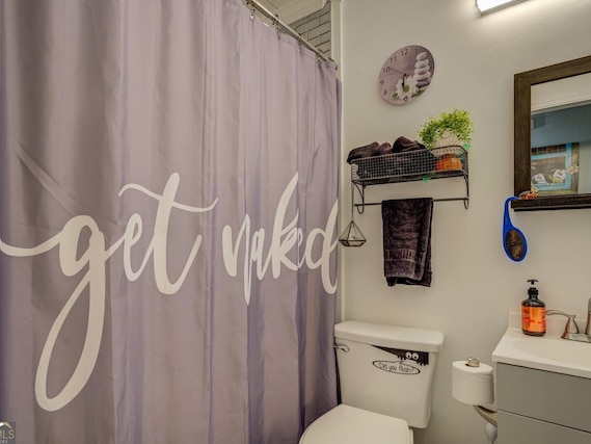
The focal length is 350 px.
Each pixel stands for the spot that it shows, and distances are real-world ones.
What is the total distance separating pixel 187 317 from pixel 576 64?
1718mm

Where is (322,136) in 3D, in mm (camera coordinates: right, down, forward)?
(139, -446, 1833)

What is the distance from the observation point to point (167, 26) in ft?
3.69

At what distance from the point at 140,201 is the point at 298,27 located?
1737 mm

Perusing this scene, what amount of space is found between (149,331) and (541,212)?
1.54 meters

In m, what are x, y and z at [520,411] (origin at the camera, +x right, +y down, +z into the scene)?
(0.65, 0.55, 1.04)

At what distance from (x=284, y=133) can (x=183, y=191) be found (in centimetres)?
62

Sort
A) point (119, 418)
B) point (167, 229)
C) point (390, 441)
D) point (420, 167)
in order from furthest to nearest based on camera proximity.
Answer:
1. point (420, 167)
2. point (390, 441)
3. point (167, 229)
4. point (119, 418)

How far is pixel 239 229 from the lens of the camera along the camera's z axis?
1319mm

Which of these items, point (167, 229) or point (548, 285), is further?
point (548, 285)

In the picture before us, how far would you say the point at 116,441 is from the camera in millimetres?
909

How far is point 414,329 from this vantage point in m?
1.70

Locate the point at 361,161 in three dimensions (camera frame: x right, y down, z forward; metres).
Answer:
(0.32, -0.30, 1.73)

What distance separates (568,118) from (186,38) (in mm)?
1453

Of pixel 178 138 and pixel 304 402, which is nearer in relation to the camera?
pixel 178 138

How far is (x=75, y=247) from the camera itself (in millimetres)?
896

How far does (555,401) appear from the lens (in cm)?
99

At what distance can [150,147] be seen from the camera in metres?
1.07

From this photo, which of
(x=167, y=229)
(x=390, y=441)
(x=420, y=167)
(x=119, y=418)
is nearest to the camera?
(x=119, y=418)

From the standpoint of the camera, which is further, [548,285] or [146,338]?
[548,285]

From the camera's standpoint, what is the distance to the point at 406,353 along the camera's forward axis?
1538 millimetres

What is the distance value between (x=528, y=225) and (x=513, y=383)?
0.70m

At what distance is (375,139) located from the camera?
1.87 metres
